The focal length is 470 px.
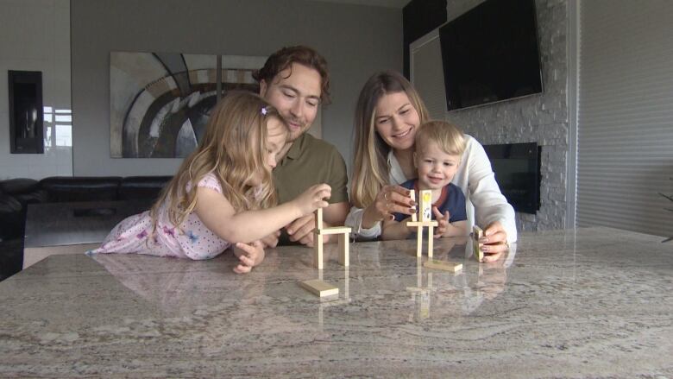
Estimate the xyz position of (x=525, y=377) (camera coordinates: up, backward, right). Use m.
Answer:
(-0.19, -0.48, 0.19)

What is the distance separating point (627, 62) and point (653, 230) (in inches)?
38.5

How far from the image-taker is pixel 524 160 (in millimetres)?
3592

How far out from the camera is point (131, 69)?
488 cm

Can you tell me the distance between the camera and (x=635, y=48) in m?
2.69

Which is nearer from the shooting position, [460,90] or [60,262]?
[60,262]

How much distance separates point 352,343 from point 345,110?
5.17 m

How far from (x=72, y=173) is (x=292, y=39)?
2.77 m

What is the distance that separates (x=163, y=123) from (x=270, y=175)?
13.1ft

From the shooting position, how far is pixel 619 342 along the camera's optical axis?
0.58 metres

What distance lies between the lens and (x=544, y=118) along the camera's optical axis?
133 inches

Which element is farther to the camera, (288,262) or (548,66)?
(548,66)

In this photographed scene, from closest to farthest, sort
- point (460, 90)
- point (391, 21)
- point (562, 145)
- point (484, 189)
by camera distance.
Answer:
point (484, 189), point (562, 145), point (460, 90), point (391, 21)

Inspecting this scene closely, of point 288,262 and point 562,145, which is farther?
point 562,145

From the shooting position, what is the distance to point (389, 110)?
1.56m

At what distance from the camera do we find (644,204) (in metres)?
2.66

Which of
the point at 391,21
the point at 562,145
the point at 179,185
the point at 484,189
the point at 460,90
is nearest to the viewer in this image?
the point at 179,185

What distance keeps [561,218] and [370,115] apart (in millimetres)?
2238

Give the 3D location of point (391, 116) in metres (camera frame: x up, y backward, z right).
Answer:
(0.25, -1.58, 0.18)

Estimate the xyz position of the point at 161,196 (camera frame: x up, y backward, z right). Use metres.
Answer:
(-0.02, -1.37, -0.51)

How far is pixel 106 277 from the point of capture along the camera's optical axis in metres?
0.90

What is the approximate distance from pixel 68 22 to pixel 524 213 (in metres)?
4.72

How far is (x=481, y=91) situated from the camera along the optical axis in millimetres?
4012
